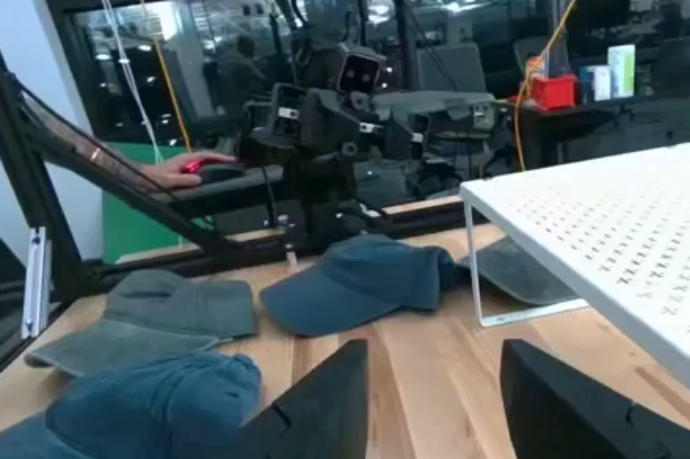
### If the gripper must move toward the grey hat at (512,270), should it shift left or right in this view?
Right.

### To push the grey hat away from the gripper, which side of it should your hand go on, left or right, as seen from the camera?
Left.

